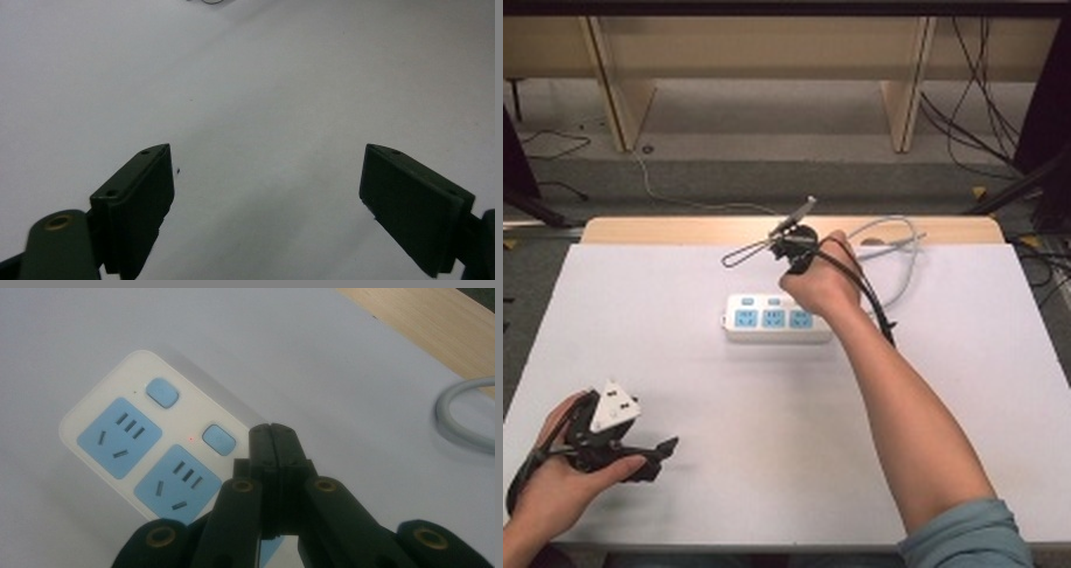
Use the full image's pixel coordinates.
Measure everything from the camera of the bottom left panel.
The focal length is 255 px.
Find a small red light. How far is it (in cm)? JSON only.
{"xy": [190, 440], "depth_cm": 13.9}
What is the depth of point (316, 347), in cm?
18.9
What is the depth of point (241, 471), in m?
0.09
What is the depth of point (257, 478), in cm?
8.1
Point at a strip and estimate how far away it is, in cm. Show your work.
Pixel: (81, 418)
Edges: (117, 490), (196, 385)
Apparent size = √((196 − 117)² + (490 − 385)²) = 131 px
Physical size ≈ 7.0 cm
Depth = focal length × physical size ÷ apparent size = 255 × 7.0 ÷ 131 = 13.6 cm
